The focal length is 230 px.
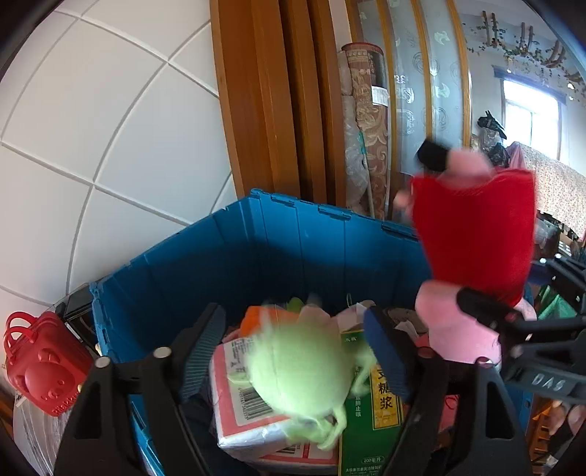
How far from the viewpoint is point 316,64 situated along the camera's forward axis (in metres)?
0.598

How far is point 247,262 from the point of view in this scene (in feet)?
1.597

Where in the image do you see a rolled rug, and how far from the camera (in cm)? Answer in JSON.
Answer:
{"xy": [367, 131], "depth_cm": 86.9}

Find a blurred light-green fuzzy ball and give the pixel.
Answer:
[303, 373]

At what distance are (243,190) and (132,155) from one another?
345 mm

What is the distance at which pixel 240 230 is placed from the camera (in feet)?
1.491

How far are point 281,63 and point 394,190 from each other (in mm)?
971

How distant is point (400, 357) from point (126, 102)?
2.319 ft

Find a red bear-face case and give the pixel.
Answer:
(40, 362)

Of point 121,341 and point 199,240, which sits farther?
point 199,240

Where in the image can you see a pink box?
[233, 402]

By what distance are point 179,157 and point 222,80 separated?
0.251 m

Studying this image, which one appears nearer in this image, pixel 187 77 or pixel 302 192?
pixel 187 77

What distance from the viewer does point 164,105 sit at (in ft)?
1.505

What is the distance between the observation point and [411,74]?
0.795 meters

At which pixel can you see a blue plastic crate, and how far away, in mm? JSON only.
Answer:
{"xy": [255, 234], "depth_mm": 482}

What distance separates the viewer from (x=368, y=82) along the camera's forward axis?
29.32 inches

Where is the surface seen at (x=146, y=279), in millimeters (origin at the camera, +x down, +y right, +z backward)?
(56, -246, -321)

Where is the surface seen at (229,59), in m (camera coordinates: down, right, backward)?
(-0.497, -0.167, -0.426)

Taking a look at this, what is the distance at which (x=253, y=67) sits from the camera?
0.481m

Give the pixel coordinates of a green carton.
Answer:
[380,413]

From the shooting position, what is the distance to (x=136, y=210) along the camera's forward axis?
20.43 inches

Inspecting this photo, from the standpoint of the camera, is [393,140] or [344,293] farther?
[393,140]
